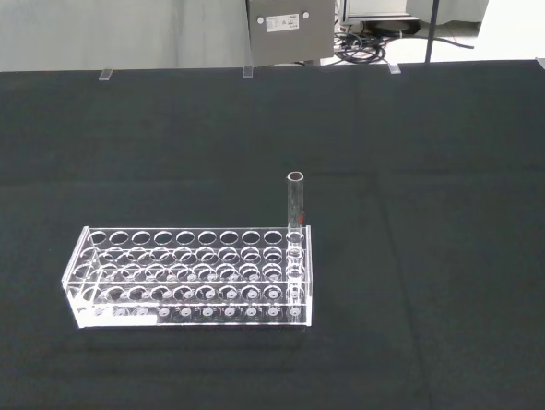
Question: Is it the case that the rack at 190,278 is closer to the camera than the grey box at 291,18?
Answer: yes

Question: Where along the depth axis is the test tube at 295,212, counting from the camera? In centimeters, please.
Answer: 57.7 cm from the camera.

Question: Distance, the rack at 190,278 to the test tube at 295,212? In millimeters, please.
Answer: 155 mm or so.

